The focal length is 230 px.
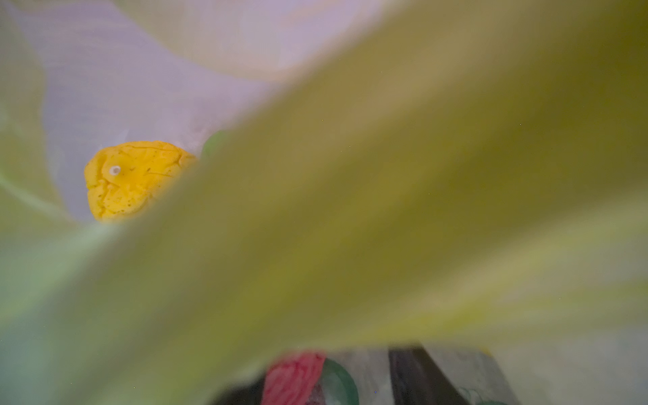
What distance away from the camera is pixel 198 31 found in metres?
0.276

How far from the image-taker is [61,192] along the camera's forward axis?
0.207 m

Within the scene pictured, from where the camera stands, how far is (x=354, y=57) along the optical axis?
0.789 feet

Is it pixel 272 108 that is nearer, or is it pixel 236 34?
pixel 272 108

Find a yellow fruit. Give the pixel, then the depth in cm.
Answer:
(133,179), 16.7 cm

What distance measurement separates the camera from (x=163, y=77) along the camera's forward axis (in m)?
0.252

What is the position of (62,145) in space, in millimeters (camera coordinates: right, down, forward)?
(-263, -48, 227)

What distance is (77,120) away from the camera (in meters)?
0.237

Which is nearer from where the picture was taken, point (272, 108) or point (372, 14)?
point (272, 108)

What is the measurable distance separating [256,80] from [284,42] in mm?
59

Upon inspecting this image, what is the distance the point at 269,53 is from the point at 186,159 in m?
0.143

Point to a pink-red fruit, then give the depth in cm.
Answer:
[294, 379], 10.8 cm

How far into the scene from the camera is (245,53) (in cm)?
25.6

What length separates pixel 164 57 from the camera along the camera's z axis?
26.4 centimetres

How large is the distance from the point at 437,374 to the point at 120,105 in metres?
0.335

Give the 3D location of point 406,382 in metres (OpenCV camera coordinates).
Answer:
(0.025, 0.054, 0.071)

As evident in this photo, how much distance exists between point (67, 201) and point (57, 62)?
19.8 centimetres

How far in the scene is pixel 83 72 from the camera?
265 mm
